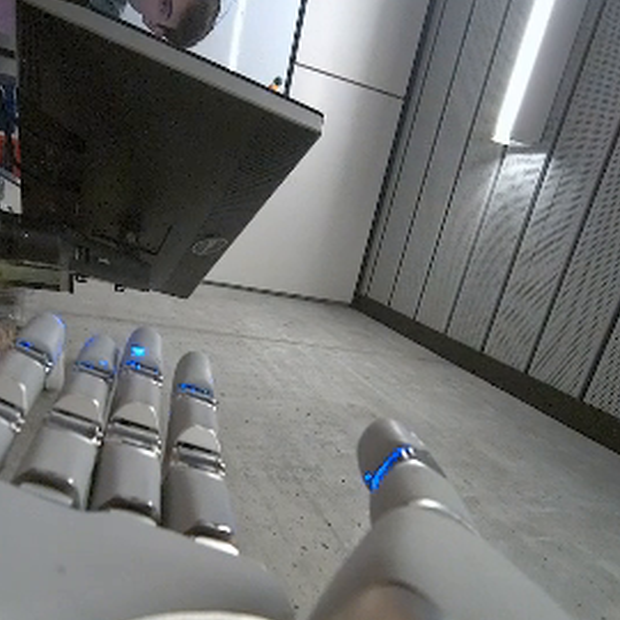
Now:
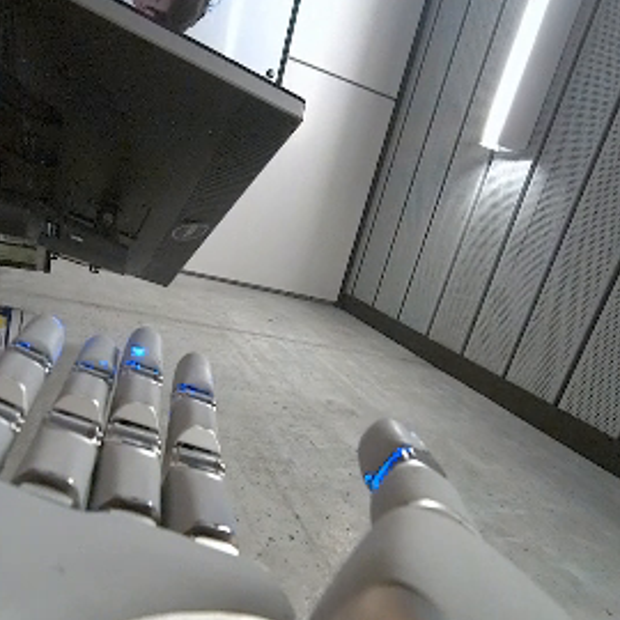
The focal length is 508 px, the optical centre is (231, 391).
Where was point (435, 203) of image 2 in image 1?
[448, 200]
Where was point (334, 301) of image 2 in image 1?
[348, 303]
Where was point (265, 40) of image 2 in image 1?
[270, 48]
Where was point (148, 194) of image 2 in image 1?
[168, 212]
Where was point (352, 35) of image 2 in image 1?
[358, 40]
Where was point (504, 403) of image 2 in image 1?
[528, 399]
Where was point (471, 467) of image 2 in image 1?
[498, 466]
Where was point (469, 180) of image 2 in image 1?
[482, 175]
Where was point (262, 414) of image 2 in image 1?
[286, 422]
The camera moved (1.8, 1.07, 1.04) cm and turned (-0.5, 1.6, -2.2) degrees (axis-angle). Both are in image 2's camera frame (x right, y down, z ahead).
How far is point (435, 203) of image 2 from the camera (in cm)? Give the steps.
In image 1: (448, 200)
Lens distortion: small, but non-square pixels can throw off triangulation
Depth ≈ 202.0 cm
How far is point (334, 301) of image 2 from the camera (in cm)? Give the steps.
In image 1: (348, 303)
Lens distortion: small, but non-square pixels can throw off triangulation
Depth ≈ 259.9 cm
